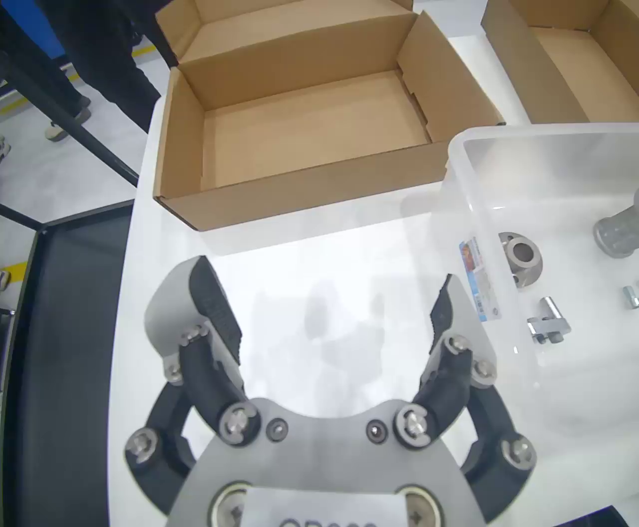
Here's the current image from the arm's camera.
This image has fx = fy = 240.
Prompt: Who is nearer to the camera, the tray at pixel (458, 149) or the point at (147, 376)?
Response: the tray at pixel (458, 149)

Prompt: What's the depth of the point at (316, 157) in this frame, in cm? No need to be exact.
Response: 29cm

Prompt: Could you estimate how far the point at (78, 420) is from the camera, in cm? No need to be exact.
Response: 41cm

